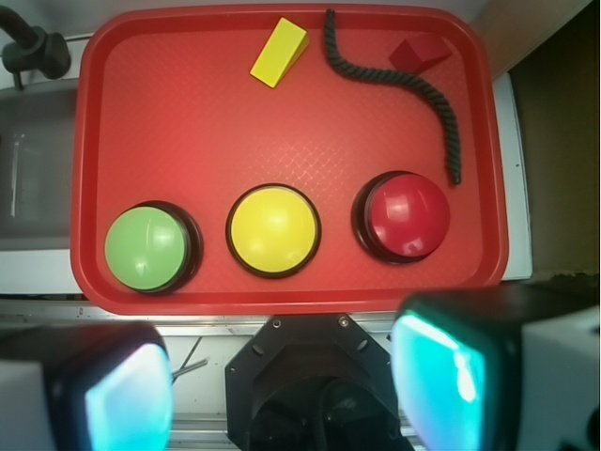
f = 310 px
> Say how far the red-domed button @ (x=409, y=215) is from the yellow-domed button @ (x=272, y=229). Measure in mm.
Just about 118 mm.
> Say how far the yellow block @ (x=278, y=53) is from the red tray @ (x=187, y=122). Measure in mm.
Just about 111 mm.
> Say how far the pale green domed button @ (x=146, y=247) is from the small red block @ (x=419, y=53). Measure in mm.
Just about 314 mm.
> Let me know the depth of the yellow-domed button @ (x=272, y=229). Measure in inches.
10.3 in, roughly.
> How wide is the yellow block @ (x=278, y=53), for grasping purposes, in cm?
It's about 3.3 cm across.
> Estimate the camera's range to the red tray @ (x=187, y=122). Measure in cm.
Looks like 30.1 cm.
